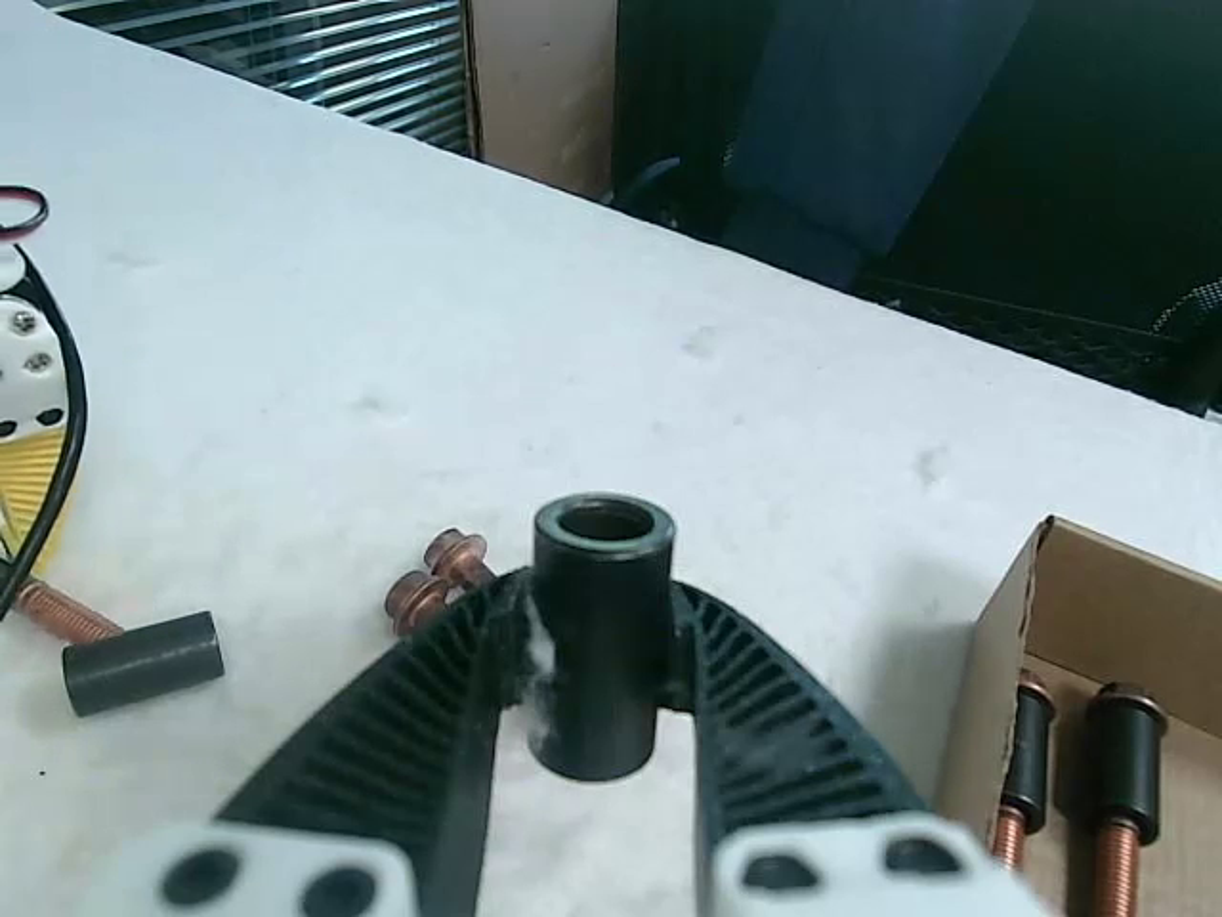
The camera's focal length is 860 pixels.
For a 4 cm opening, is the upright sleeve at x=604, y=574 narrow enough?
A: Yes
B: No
A

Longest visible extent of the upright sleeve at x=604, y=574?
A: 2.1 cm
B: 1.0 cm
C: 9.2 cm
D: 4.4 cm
D

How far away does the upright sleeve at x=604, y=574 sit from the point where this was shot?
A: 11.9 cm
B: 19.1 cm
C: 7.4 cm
A

